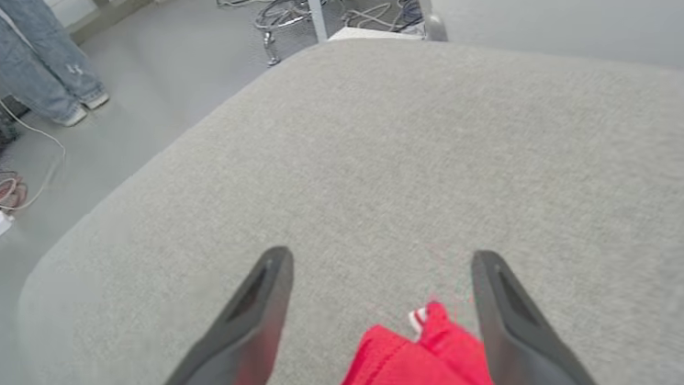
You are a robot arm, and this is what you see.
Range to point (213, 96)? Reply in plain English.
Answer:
Close to 1.80 meters.
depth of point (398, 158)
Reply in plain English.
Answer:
That's 0.36 meters.
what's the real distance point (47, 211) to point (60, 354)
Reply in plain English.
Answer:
Roughly 1.55 meters.
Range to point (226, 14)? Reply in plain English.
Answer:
Point (226, 14) sits about 2.41 meters away.
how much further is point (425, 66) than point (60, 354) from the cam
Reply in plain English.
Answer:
0.08 meters.
